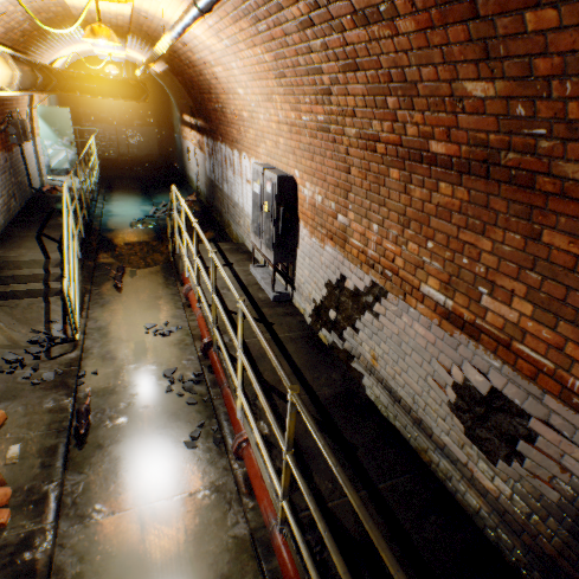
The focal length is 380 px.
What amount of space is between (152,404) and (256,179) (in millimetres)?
3720

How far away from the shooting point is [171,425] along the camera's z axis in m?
4.90

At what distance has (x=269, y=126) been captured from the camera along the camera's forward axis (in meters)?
5.77

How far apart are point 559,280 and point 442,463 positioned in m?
1.91

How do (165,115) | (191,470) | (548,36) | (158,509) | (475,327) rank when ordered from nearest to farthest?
(548,36)
(475,327)
(158,509)
(191,470)
(165,115)

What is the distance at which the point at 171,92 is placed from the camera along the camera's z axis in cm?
1491

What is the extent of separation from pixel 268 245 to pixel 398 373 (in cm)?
315

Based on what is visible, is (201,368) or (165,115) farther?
(165,115)

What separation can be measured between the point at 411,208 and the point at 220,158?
25.6 ft

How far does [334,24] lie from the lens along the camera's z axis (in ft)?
8.91

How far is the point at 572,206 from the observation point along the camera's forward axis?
1.79 meters

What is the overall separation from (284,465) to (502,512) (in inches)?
63.3

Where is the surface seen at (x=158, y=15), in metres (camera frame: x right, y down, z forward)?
(-1.88, -3.97, 5.90)

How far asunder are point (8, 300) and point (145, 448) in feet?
13.0

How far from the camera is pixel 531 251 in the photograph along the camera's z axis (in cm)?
210

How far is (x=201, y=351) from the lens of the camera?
5.69 metres

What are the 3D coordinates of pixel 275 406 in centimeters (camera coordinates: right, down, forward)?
(-13, 122, 389)

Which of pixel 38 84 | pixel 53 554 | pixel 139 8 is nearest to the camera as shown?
pixel 53 554

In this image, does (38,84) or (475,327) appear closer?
(475,327)

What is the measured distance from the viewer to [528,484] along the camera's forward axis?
2310mm

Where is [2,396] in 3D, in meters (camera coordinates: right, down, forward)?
(-3.53, 1.34, 4.96)

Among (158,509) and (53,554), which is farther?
(158,509)

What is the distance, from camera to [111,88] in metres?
10.2
